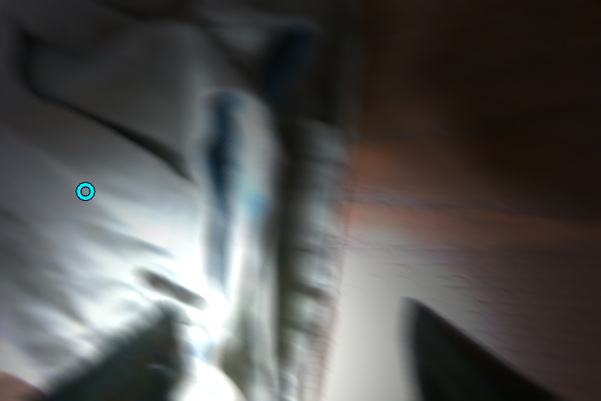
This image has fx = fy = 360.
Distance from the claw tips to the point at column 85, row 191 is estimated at 17.6 cm.
